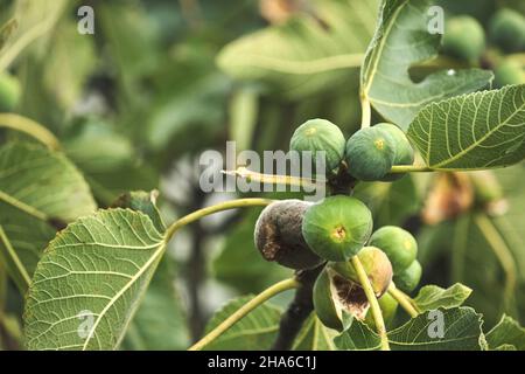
How broad is the cluster of figs seen at 343,224 in centimeters?
=> ~8.5 centimetres.
I'm wondering whether the fig seen at 337,227 is less wide than 6.3 centimetres. Reply YES or NO.
=> YES.
How far away does the cluster of figs seen at 343,224 sit from the point where this was shot in centimeters?
=> ~81.6 centimetres.
Say the depth of the fig seen at 337,227. Report lengths in centimeters.
=> ~81.6 centimetres.
